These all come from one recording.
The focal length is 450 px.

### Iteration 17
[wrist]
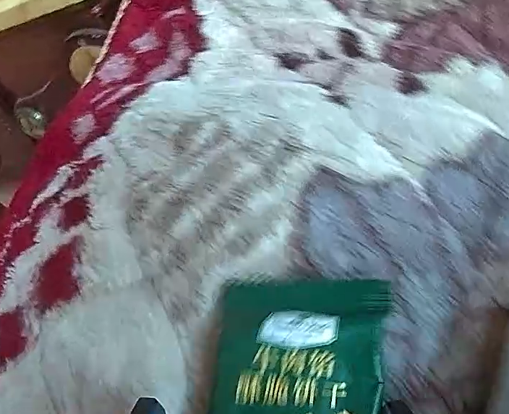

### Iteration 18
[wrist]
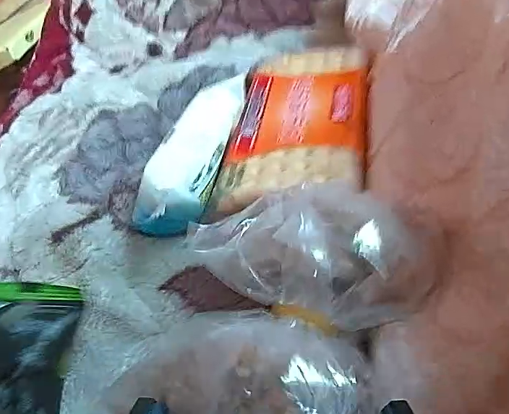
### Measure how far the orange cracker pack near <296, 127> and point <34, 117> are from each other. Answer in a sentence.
Going straight from the orange cracker pack near <296, 127> to point <34, 117> covers 22.7 cm.

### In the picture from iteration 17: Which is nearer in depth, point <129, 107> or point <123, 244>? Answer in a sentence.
Between point <129, 107> and point <123, 244>, the one that comes first in depth is point <123, 244>.

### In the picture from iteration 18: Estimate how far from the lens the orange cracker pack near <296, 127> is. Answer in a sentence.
In camera coordinates, the orange cracker pack near <296, 127> has a depth of 18.4 cm.

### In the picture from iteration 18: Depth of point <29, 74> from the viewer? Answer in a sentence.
Relative to the camera, point <29, 74> sits at a depth of 40.3 cm.

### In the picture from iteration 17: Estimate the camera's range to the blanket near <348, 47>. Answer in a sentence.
The blanket near <348, 47> lies at roughly 22.5 cm from the camera.

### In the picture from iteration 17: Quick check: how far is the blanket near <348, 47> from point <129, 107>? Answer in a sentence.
Measured point to point, the blanket near <348, 47> and point <129, 107> are 11.7 cm apart.

